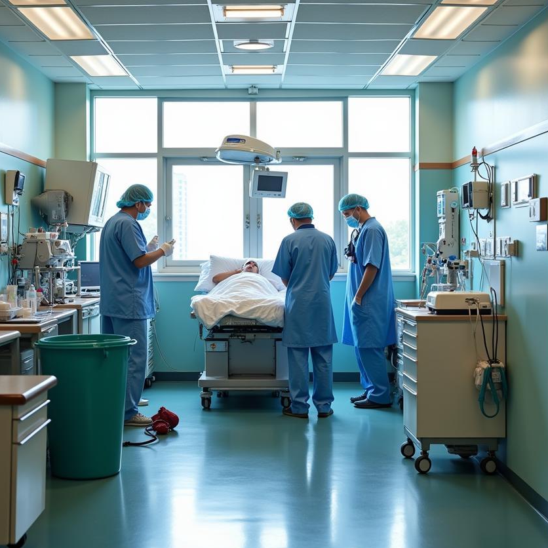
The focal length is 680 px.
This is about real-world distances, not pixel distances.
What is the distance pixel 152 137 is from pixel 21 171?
6.04 ft

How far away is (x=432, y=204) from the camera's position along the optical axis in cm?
679

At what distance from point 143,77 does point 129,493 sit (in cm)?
419

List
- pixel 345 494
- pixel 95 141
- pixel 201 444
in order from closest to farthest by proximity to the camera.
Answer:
pixel 345 494 → pixel 201 444 → pixel 95 141

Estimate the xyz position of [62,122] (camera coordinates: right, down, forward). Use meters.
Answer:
(-2.14, -1.53, 6.85)

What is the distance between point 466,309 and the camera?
429 cm

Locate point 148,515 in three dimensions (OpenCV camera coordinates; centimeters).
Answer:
(-63, 120, 341)

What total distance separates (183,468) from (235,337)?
1.74 meters

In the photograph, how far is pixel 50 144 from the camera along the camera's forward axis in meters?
6.72

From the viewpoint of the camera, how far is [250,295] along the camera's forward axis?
5.77m

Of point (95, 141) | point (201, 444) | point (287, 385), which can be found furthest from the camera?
point (95, 141)

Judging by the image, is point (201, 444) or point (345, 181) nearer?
point (201, 444)

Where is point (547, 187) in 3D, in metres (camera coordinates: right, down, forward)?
(1.44, -0.46, 3.66)

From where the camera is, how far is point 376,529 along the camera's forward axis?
3.28 meters

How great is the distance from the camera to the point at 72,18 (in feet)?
15.8

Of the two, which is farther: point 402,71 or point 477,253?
point 402,71

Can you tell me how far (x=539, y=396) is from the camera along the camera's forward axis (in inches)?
147

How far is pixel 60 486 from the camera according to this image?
382 centimetres

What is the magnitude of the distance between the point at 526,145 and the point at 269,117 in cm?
366

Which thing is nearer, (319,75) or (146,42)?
(146,42)

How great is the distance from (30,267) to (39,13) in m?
1.85

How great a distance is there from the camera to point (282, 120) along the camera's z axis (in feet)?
23.8

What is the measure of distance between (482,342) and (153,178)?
416cm
